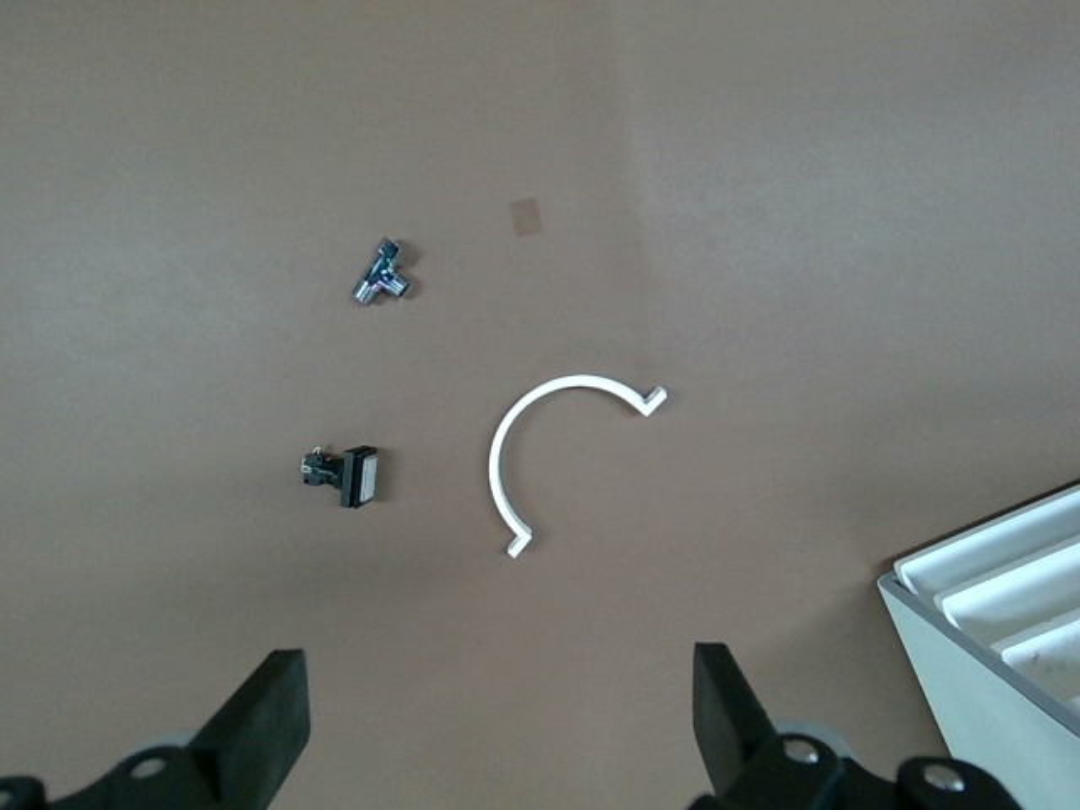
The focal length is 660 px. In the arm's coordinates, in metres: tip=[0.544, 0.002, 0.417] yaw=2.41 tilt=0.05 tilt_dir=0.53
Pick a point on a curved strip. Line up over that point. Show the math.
Curved strip: pixel (583, 380)
Spot straight below the gripper: (541, 415)
Error right in the image ~ 0.036 m
Error up in the image ~ 0.031 m
Image right, in the arm's axes = (cos(yaw), sin(yaw)) = (cos(2.41), sin(2.41)) = (-0.744, 0.668)
Image up, in the arm's axes = (-sin(yaw), cos(yaw)) = (-0.668, -0.744)
Move = error right * image right + error up * image up = 0.036 * (-0.744, 0.668) + 0.031 * (-0.668, -0.744) = (-0.047, 0.001) m
Goal = tip + move = (0.544, 0.002) + (-0.047, 0.001) = (0.497, 0.003) m
Distance to move = sqrt((-0.047)**2 + 0.001**2) = 0.047 m
Already lined up (within 0.02 m)? 0.047 >= 0.02, so no
